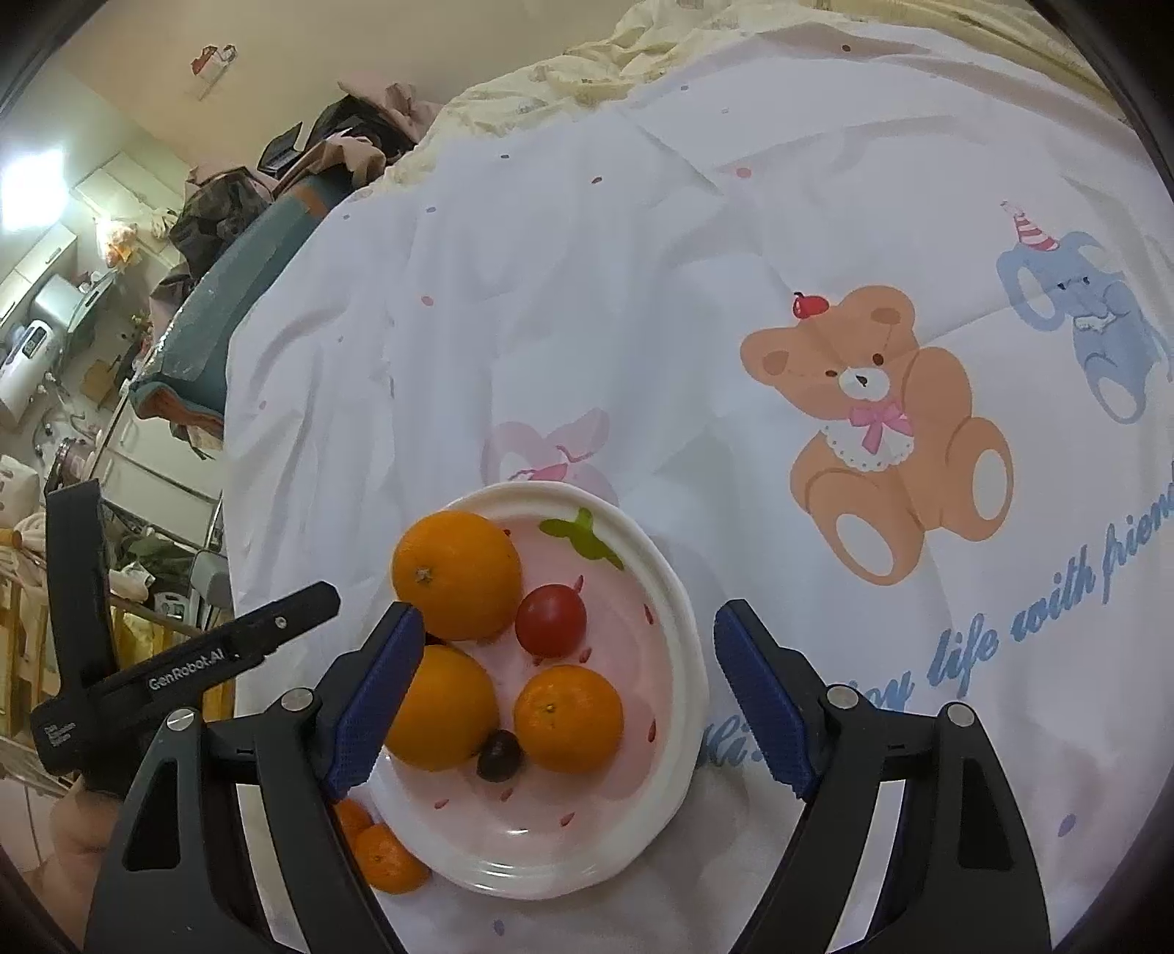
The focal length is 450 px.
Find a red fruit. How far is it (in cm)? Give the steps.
Location: (551, 621)
Edges: (514, 621), (587, 621)
Size in the image = 587 - 514 = 73 px
Physical size: about 3.2 cm
Depth = focal length * physical size / size in the image = 450 * 3.2 / 73 = 19.7 cm
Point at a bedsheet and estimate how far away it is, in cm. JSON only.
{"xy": [588, 294], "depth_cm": 26.9}
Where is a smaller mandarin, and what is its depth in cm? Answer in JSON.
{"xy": [569, 718], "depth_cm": 15.2}
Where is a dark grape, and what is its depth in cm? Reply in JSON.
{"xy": [500, 756], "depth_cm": 17.2}
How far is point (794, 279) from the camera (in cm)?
19.5
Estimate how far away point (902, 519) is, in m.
0.136
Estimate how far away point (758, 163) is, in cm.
23.3
